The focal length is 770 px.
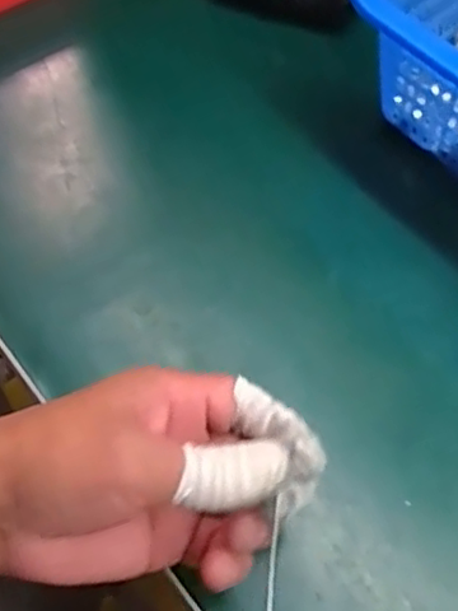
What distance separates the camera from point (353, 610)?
35.6 centimetres

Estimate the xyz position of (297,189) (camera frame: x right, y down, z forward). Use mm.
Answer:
(42, -72, 469)

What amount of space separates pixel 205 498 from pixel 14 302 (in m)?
0.190

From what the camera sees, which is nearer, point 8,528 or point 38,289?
point 8,528

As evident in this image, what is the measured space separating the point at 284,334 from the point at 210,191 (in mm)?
98

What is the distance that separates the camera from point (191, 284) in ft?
1.466

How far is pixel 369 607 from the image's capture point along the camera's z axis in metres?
0.357

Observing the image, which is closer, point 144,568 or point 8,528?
point 8,528

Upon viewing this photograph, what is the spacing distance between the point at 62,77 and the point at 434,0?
240mm

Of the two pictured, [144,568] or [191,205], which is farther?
[191,205]

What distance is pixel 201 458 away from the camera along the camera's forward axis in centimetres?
29.8

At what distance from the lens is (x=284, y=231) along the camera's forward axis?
17.99 inches

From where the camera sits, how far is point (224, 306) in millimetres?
443

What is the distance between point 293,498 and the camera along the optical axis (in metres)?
0.318

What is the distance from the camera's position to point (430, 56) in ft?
1.262

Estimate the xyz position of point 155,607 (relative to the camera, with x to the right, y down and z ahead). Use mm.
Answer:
(-91, 372, 989)

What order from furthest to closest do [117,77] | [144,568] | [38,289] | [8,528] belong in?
[117,77], [38,289], [144,568], [8,528]

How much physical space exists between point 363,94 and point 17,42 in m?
0.238

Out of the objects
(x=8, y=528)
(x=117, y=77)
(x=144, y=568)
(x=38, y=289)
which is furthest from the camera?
(x=117, y=77)

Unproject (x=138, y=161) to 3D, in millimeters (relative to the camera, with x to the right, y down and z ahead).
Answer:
(-56, -88, 463)

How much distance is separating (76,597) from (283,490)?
369 mm

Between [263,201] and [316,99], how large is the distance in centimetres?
8.8

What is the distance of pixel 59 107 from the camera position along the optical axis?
478 mm
